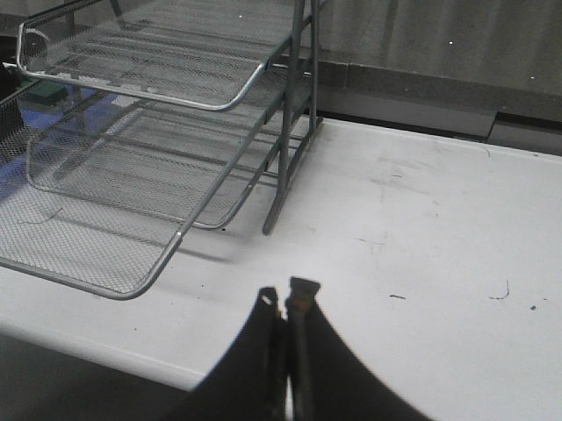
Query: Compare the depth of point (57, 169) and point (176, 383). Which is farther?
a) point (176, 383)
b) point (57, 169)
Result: b
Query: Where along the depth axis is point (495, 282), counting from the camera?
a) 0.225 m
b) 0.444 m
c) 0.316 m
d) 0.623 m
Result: b
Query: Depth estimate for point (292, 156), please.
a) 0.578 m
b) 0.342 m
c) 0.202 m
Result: a
